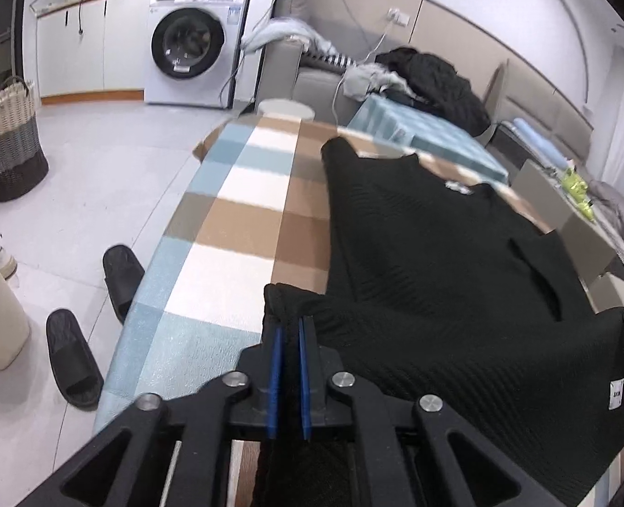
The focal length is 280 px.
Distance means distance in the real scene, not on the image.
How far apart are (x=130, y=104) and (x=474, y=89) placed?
3573mm

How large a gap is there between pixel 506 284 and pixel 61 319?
0.992m

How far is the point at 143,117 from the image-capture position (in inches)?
62.83

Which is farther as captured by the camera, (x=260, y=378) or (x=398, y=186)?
(x=398, y=186)

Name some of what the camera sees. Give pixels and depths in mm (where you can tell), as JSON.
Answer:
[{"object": "woven basket", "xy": [5, 141]}, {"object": "black ribbed knit garment", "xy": [436, 261], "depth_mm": 305}, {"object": "white label", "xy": [615, 394]}, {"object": "washing machine", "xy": [193, 44], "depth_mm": 1536}]

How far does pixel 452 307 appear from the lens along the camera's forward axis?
0.261 metres

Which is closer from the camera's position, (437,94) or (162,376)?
(162,376)

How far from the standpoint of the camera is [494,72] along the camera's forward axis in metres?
2.336

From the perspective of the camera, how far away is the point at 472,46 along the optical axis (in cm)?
212.5

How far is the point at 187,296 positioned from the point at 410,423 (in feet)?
0.616

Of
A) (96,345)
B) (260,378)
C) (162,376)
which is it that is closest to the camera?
(260,378)

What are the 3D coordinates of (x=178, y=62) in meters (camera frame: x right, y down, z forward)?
(-0.947, -1.412, 1.568)

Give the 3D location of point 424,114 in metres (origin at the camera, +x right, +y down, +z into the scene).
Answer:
(0.765, -0.917, 1.622)

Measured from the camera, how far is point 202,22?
4.466 feet

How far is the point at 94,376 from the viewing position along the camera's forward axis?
48.6 centimetres

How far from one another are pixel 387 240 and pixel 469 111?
6.735 feet

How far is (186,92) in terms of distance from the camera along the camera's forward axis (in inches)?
69.51

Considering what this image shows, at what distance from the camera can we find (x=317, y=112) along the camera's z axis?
1777mm
